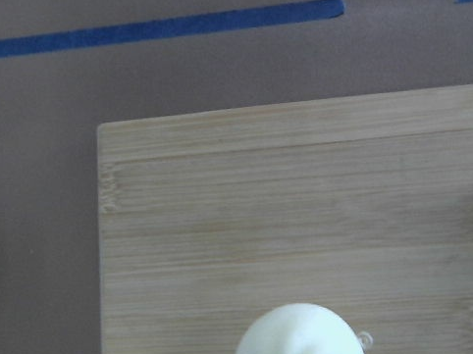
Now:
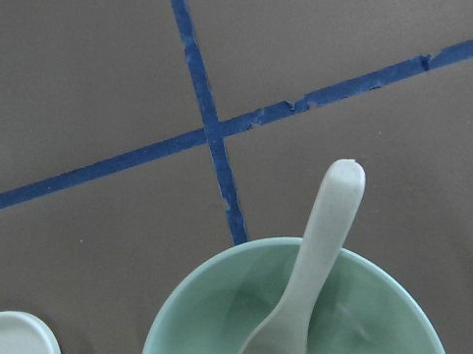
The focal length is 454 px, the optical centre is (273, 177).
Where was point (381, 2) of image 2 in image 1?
out of view
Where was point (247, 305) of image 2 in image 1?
out of view
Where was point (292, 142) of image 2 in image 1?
out of view
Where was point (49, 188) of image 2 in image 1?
out of view
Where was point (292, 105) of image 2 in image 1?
out of view
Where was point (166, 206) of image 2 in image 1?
out of view
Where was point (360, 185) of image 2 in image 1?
out of view
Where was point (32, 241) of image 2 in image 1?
out of view
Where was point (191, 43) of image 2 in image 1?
out of view
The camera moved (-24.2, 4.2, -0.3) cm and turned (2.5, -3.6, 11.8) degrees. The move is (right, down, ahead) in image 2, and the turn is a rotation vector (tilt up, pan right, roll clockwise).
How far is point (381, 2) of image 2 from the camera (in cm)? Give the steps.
Match in image 1: out of view, so can't triangulate
Depth ≈ 26.4 cm
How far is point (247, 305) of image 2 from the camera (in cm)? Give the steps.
Match in image 1: out of view, so can't triangulate
Depth ≈ 23.7 cm
